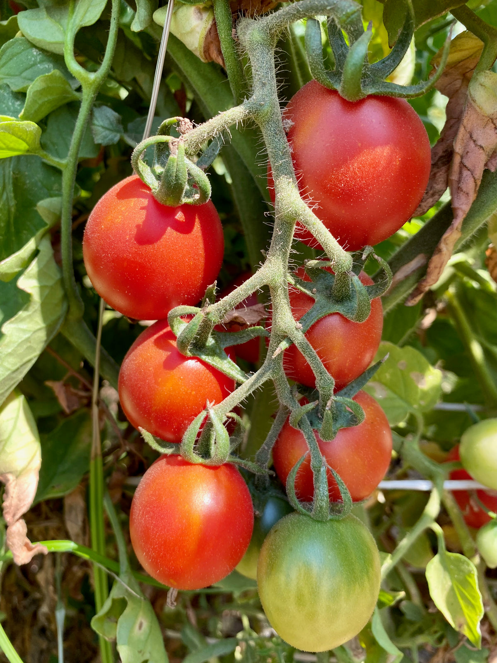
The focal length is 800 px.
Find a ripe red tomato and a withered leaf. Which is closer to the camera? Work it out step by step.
Ripe red tomato: at (357, 162), depth ≈ 15.3 cm
Withered leaf: at (452, 110), depth ≈ 18.6 cm
Depths: 15.3 < 18.6
Closer to the camera: ripe red tomato
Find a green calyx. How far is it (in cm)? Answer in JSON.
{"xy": [172, 168], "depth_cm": 15.2}
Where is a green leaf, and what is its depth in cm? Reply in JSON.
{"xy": [457, 593], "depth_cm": 20.4}
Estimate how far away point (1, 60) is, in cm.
19.4
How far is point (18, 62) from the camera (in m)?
0.196
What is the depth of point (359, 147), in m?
0.153
